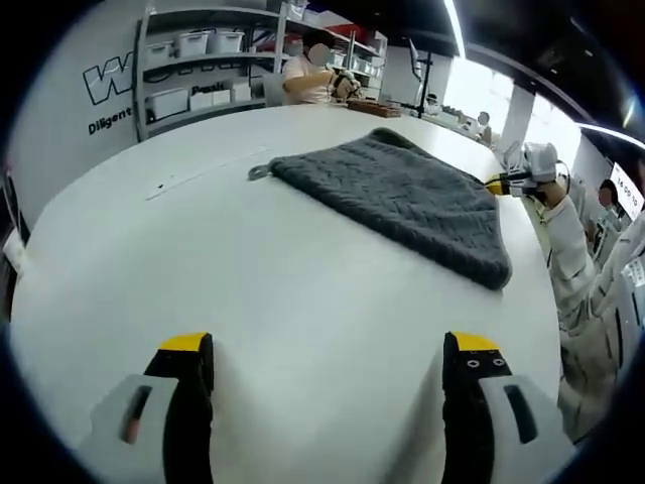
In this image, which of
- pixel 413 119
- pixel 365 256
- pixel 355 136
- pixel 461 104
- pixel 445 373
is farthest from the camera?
pixel 461 104

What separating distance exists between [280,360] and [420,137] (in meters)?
0.870

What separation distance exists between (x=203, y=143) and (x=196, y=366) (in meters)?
0.525

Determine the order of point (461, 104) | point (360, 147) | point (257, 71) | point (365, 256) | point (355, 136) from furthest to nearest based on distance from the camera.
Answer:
1. point (461, 104)
2. point (257, 71)
3. point (355, 136)
4. point (360, 147)
5. point (365, 256)

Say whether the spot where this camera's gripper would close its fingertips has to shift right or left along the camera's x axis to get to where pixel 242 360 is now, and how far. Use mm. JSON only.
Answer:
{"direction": "left", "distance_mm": 49}

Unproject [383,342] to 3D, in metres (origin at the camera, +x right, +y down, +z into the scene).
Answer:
(0.039, 0.068, 0.129)

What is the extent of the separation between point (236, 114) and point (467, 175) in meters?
0.938

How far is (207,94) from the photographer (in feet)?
4.907

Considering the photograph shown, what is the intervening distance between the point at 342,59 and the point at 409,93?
2.322 meters

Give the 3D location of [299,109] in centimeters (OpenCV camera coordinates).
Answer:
(-13.2, -66.7, 91.3)

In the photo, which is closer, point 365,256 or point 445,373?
point 445,373

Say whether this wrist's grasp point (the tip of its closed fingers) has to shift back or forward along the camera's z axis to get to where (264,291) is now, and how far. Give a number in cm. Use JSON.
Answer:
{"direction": "forward", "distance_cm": 2.6}

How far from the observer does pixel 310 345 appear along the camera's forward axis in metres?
0.124

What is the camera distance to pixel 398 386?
0.105 meters

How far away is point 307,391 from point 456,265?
0.171 meters

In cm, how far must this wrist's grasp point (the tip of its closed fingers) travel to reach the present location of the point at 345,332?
2.0

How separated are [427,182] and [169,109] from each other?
2.259 metres

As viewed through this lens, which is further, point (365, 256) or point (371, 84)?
point (371, 84)

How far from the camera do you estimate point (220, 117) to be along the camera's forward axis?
2.402 feet

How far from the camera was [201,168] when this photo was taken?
0.998 feet

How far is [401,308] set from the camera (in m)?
0.151

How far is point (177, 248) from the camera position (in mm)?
170

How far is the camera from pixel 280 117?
26.93 inches

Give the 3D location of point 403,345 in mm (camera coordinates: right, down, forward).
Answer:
(53, 71, 127)

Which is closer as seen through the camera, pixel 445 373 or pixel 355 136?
pixel 445 373

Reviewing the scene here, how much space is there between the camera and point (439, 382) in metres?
0.105

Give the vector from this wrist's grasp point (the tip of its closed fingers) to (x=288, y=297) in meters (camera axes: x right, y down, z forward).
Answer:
(-0.025, -0.010, 0.025)
